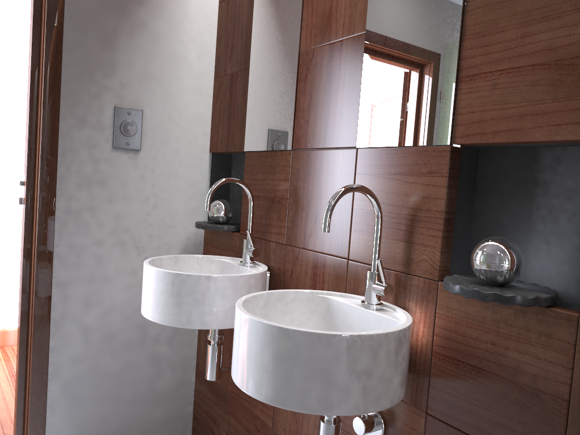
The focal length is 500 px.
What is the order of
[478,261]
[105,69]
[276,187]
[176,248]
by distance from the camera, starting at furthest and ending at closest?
[176,248] → [105,69] → [276,187] → [478,261]

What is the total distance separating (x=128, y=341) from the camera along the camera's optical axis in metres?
2.06

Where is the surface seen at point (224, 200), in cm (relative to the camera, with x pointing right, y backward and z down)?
(-27, -204, -7)

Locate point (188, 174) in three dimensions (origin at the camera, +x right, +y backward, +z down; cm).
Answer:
(-43, -214, -18)

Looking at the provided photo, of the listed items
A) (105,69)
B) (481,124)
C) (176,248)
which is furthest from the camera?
(176,248)

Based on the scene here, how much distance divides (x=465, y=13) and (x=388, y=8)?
247mm

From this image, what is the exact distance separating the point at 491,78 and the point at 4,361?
3.05m

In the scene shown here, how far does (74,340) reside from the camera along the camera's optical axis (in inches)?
76.2

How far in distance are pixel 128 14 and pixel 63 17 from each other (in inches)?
9.5

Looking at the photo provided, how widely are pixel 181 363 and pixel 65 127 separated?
1092 mm

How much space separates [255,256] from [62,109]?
2.92 feet

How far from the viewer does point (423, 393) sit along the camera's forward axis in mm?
1201

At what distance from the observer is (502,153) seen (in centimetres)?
118

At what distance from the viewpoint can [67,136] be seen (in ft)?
6.08

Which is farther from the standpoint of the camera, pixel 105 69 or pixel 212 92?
pixel 212 92

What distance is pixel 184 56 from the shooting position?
2.08 metres

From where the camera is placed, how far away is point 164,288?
5.02 ft

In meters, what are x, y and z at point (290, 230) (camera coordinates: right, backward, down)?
(0.00, -1.67, 0.04)

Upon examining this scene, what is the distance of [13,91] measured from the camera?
3.12 meters

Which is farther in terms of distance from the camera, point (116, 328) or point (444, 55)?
point (116, 328)

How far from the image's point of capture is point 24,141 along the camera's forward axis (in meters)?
3.17

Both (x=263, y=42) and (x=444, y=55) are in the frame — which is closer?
(x=444, y=55)

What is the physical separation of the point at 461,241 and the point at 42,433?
169 cm
